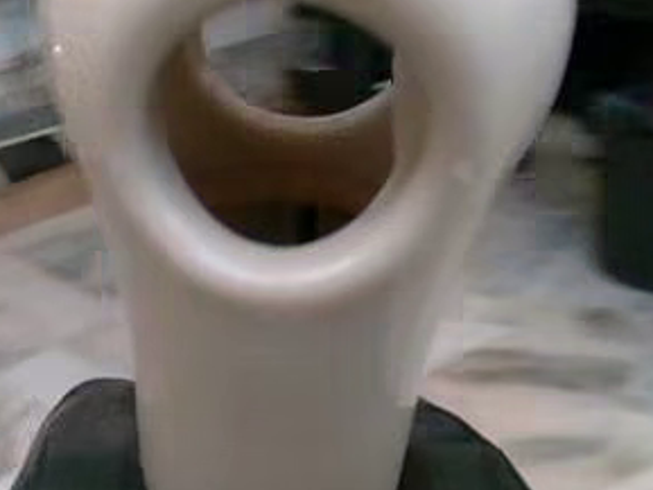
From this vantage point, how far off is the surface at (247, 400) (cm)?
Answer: Roughly 6.1 centimeters from the viewpoint.
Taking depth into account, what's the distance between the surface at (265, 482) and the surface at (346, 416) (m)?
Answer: Close to 0.008 meters.
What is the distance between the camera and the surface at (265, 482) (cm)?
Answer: I'd estimate 6.4 centimeters.
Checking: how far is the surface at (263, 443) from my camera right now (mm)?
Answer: Depth: 63 millimeters.
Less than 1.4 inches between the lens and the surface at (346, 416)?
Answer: no
